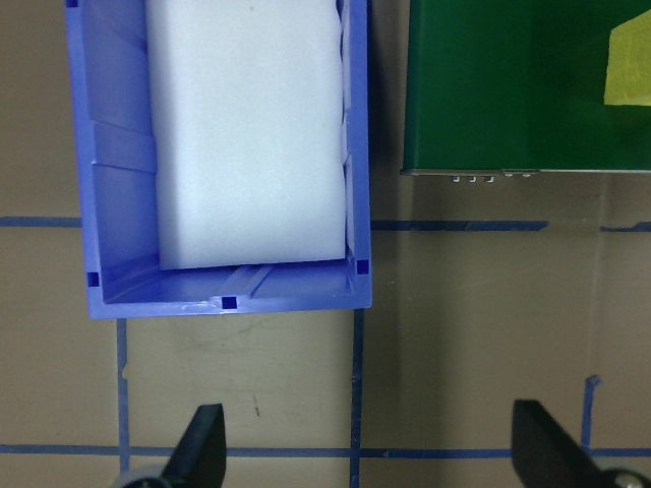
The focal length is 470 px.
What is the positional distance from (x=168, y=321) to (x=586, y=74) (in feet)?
1.446

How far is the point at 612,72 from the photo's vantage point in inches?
14.74

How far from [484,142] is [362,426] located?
0.305m

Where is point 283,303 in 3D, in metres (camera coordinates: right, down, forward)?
(-0.033, 0.042, 0.332)

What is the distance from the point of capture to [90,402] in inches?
19.18

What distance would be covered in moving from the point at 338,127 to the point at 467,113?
11.1 centimetres

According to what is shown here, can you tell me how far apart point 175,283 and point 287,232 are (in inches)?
4.21

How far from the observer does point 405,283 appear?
47.1 centimetres

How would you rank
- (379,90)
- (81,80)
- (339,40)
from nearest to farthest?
(81,80) → (339,40) → (379,90)

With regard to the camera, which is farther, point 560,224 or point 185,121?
point 560,224

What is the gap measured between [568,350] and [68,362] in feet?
1.674

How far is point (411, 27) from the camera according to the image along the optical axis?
0.385 metres

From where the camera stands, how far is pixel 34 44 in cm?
45.0

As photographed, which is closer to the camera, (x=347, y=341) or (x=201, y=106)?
(x=201, y=106)

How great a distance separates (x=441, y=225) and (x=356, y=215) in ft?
0.533

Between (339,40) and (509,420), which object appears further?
(509,420)

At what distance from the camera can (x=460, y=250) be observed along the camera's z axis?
0.467 meters

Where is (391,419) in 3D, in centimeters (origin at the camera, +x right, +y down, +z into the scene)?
(6.3, 18.1, 48.6)

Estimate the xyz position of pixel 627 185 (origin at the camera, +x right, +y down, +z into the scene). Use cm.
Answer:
(29.1, -5.7, 45.9)

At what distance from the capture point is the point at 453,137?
38.7 cm

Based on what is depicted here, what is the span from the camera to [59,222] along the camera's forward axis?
0.467 metres

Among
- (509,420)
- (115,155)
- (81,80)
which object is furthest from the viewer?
(509,420)

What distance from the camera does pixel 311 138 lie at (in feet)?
1.389
